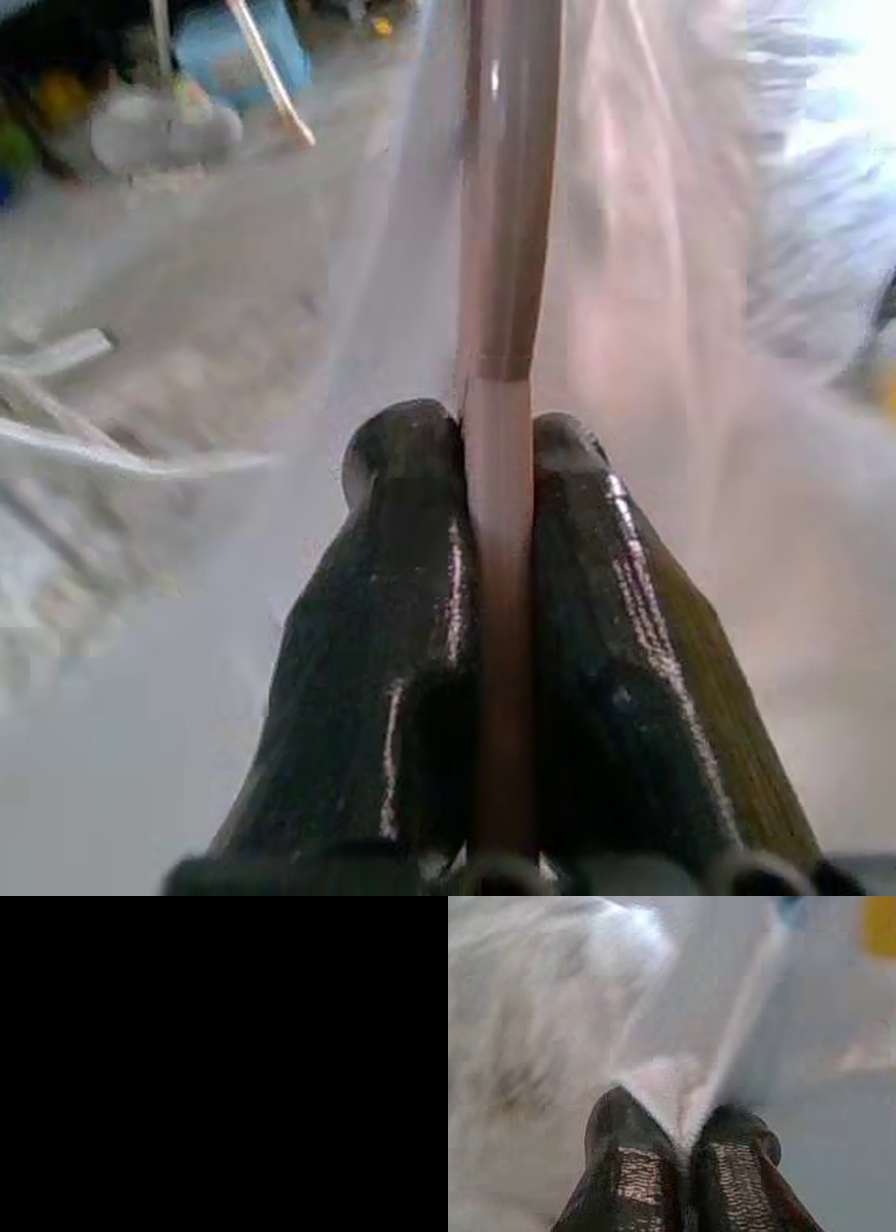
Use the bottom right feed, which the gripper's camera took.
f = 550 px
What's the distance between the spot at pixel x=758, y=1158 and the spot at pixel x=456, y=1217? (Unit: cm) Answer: 97.2 cm.
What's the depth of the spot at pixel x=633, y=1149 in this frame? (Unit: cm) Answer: 7.1 cm.
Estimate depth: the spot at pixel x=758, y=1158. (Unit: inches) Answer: 2.8 in.
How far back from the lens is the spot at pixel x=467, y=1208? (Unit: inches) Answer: 36.8 in.
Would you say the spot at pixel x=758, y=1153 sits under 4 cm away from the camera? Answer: No.
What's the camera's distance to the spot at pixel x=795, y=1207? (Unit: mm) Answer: 65 mm.
